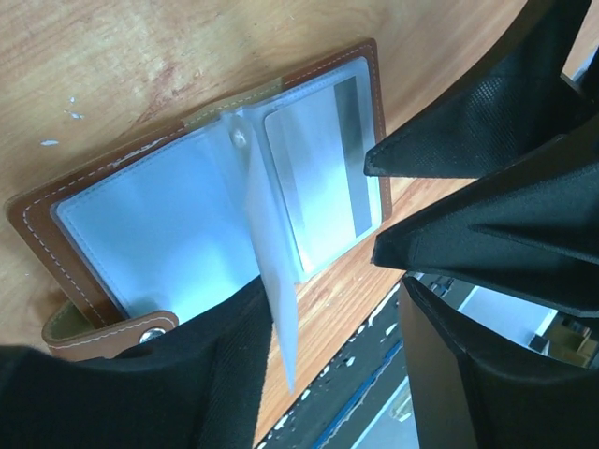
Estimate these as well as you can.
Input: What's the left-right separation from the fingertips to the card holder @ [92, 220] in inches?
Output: Left: 3.0 in
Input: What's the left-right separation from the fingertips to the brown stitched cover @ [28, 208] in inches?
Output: Left: 3.4 in
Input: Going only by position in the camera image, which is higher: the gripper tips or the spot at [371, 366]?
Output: The gripper tips
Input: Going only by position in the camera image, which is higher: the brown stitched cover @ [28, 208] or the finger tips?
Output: The brown stitched cover @ [28, 208]
